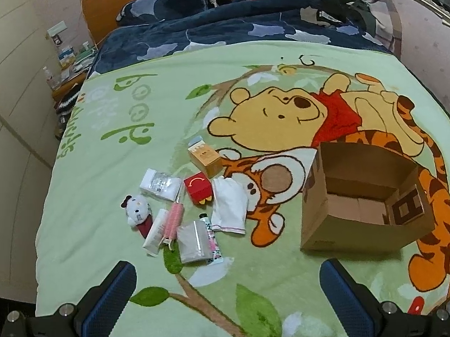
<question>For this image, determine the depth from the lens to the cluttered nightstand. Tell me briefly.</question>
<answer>I'd say 1.206 metres.</answer>
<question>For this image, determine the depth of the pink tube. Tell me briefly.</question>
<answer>I'd say 0.474 metres.</answer>
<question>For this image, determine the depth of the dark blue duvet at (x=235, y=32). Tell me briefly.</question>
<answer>I'd say 0.882 metres.</answer>
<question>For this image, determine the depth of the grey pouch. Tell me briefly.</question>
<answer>I'd say 0.431 metres.</answer>
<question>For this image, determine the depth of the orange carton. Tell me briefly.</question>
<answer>I'd say 0.508 metres.</answer>
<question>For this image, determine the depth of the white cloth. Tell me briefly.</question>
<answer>I'd say 0.461 metres.</answer>
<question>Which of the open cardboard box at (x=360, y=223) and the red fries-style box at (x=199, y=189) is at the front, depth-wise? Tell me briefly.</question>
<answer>It's the open cardboard box.</answer>
